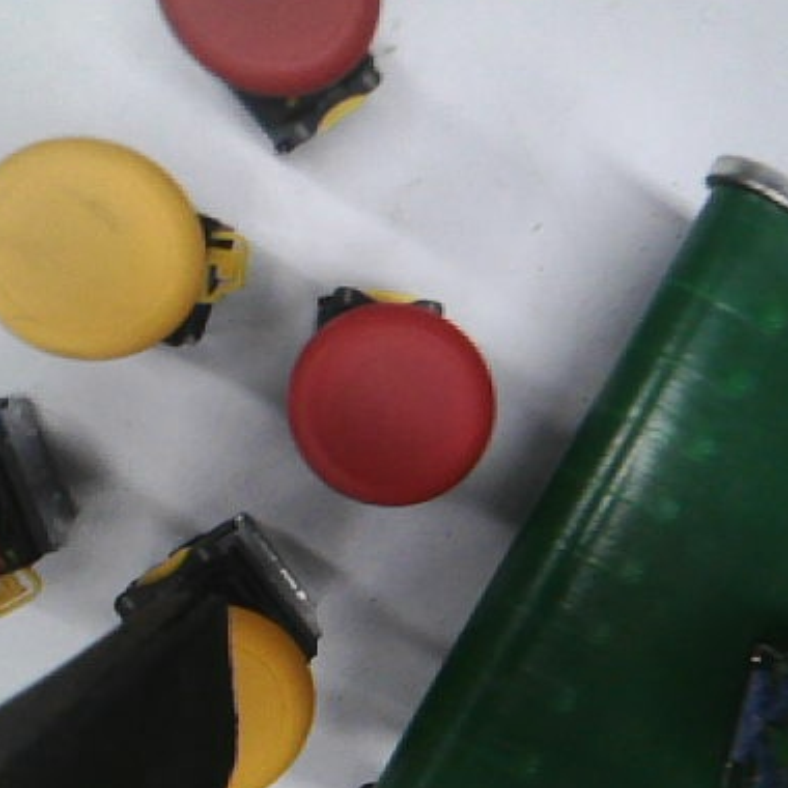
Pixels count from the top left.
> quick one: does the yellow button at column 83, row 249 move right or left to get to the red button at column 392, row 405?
right
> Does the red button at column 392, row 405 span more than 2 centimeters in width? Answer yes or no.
yes
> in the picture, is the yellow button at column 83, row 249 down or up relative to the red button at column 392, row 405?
up
